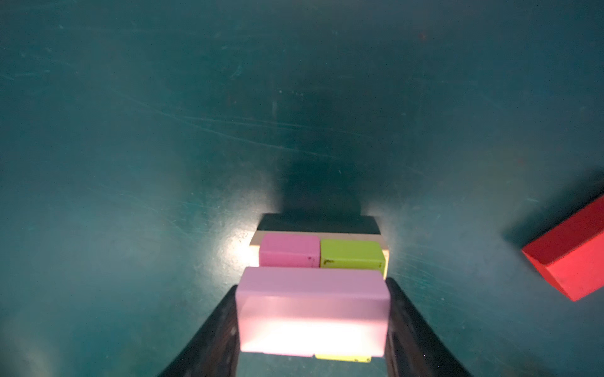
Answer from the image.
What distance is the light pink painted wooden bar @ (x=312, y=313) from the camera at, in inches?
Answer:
3 in
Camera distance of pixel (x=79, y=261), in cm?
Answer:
14 cm
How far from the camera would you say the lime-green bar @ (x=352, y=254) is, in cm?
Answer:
10 cm
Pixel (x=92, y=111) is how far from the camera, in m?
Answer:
0.11 m
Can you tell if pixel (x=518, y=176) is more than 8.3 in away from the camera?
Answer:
no
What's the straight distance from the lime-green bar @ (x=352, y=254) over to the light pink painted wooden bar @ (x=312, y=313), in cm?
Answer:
3 cm
